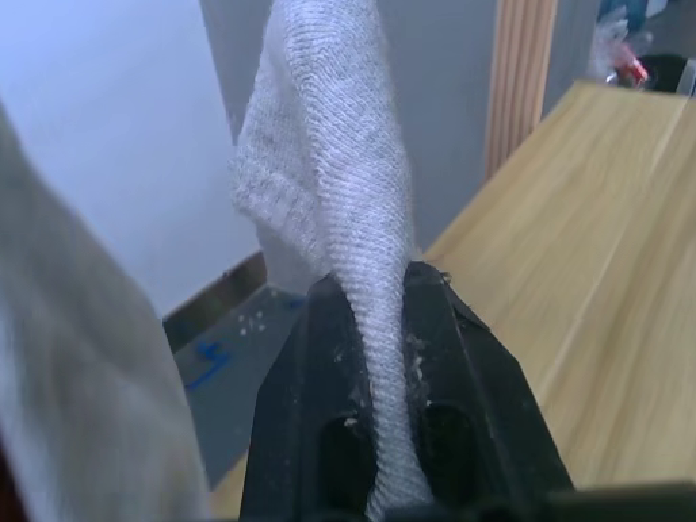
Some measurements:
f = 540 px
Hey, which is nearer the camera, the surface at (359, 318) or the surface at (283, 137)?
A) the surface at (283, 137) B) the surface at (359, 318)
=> B
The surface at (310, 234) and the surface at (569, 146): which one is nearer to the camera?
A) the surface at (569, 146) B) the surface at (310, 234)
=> B
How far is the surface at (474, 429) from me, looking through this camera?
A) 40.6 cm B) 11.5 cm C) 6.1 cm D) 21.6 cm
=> C
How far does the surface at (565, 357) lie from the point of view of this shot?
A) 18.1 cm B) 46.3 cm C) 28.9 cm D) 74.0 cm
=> C
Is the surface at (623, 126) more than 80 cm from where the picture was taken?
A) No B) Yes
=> A
